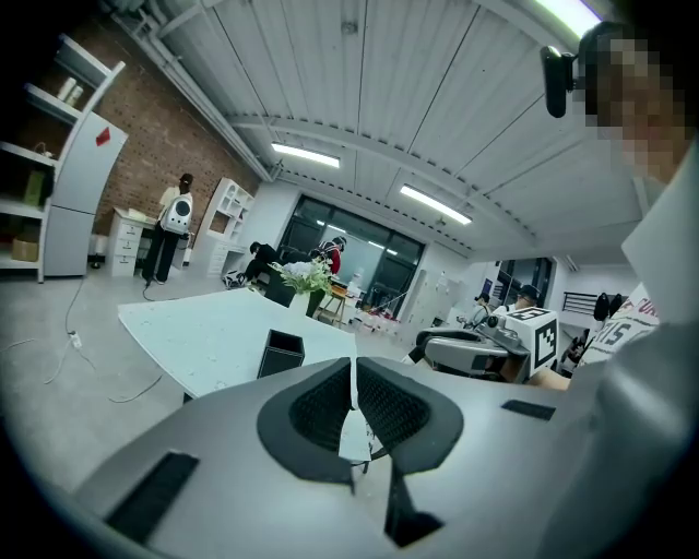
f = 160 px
Of the spot at pixel (374,211) and the spot at pixel (490,230), the one sitting further away is the spot at pixel (374,211).
Relative to the spot at pixel (205,212), the spot at pixel (225,235) is further back by sixty-seven centimetres.
Between the spot at pixel (381,223) and the spot at pixel (419,302), the one closer to the camera is the spot at pixel (419,302).
